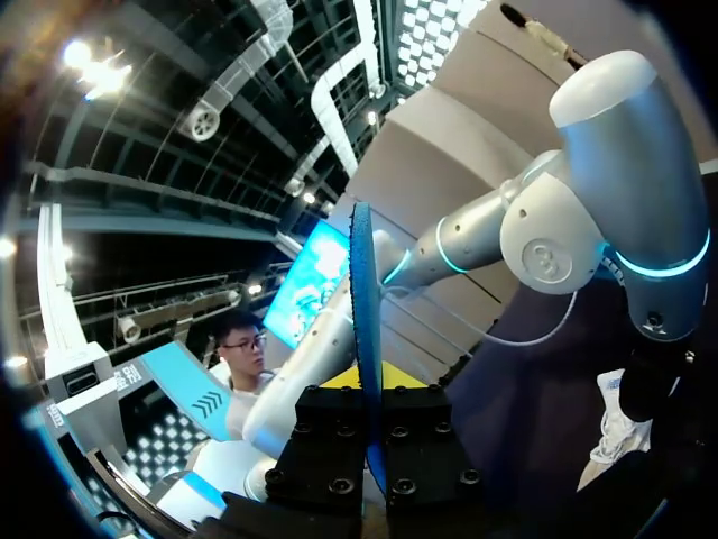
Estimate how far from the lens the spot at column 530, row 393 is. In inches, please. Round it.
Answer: Depth: 19 inches.
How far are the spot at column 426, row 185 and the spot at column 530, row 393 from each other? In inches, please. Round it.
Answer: My estimate is 60 inches.
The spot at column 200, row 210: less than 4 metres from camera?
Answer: No.
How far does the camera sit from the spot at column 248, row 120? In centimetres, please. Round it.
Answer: Close to 483 centimetres.
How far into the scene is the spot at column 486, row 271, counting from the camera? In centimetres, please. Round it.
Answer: Maybe 182 centimetres.
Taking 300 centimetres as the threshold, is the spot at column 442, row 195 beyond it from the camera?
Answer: No.
